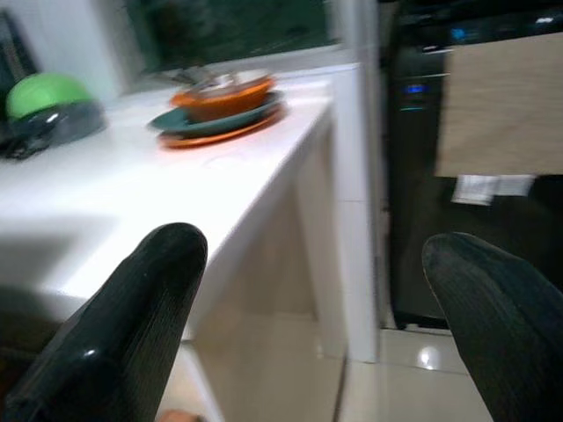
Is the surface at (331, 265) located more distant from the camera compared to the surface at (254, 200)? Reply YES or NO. YES
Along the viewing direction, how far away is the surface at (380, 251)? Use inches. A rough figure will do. approx. 34 inches
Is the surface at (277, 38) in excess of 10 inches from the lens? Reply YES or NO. YES
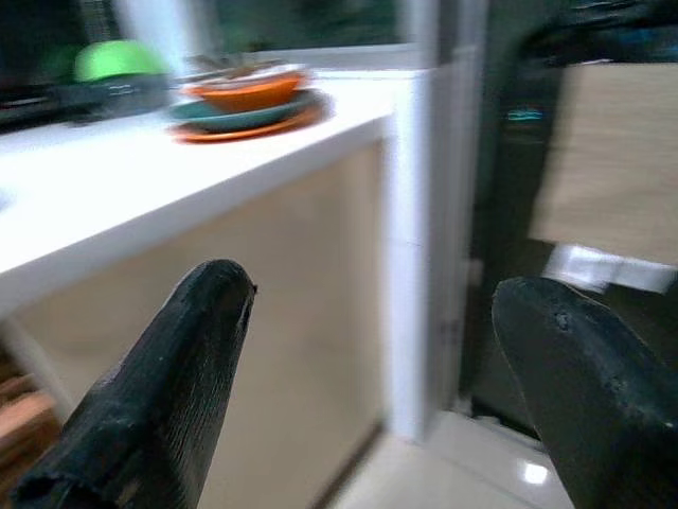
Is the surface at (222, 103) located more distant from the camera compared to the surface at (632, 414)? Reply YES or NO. YES
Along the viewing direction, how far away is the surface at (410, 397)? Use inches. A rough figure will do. approx. 35 inches
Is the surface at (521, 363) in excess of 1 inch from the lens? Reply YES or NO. YES
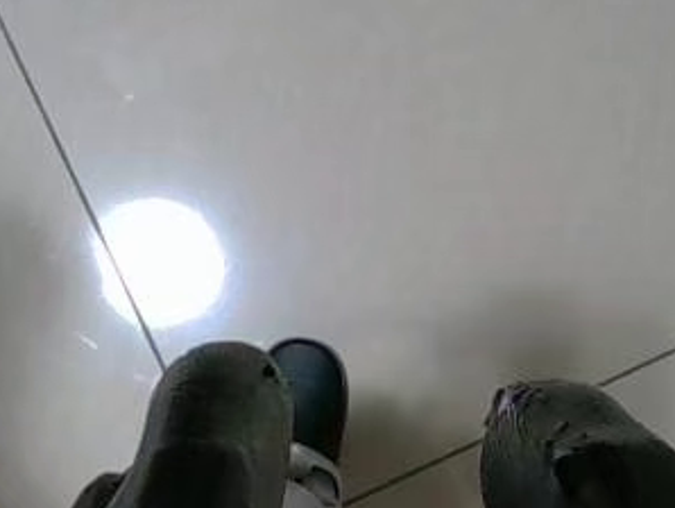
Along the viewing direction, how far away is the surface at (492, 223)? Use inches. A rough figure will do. approx. 25 inches
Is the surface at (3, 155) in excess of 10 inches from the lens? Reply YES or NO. YES
